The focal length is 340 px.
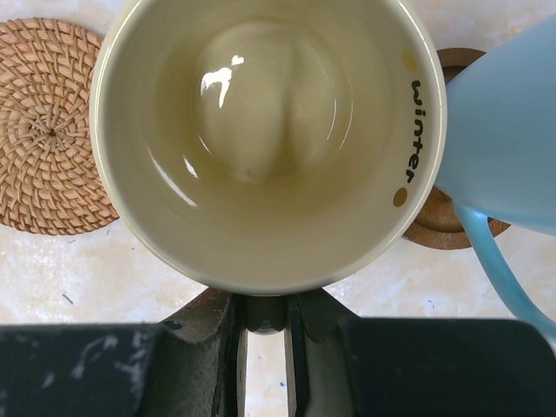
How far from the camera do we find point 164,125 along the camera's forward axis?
0.361 ft

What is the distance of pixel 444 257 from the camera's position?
0.206 meters

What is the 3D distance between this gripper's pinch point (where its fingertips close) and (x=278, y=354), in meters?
0.085

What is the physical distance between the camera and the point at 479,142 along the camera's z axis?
4.85 inches

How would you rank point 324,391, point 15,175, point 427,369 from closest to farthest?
point 427,369 < point 324,391 < point 15,175

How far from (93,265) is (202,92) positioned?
0.119m

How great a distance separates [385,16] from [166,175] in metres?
0.077

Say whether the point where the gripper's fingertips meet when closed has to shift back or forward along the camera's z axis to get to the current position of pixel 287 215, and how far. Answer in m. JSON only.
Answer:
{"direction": "back", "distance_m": 0.027}

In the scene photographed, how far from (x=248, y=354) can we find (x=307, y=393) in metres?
0.150

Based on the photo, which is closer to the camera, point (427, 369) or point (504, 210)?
point (427, 369)

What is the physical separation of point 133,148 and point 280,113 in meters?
0.060

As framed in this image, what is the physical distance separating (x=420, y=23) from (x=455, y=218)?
5.46 inches

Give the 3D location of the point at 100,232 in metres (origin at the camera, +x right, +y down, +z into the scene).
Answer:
(-0.096, 0.011, 0.183)

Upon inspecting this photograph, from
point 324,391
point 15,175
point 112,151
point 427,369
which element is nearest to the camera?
point 427,369

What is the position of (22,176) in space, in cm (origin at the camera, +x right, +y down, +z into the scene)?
(-13.0, -1.8, 17.1)

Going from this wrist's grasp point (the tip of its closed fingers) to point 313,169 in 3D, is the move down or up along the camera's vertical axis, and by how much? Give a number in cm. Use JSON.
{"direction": "up", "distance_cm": 3.6}

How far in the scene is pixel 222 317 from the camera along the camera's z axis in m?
0.077

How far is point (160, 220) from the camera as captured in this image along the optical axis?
0.318 ft

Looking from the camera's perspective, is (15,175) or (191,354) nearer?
(191,354)

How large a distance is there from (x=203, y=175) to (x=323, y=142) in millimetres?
48

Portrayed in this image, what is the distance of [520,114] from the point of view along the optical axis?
103 millimetres

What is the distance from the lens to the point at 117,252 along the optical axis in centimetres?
18.5

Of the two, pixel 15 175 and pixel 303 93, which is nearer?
pixel 303 93

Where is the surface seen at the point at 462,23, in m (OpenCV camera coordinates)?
(0.103, -0.105, 0.188)

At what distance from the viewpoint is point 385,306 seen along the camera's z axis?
20.6 cm

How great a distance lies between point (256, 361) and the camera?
0.202 m

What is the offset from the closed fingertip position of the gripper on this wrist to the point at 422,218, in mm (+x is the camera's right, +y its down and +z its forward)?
(85, -16, 41)
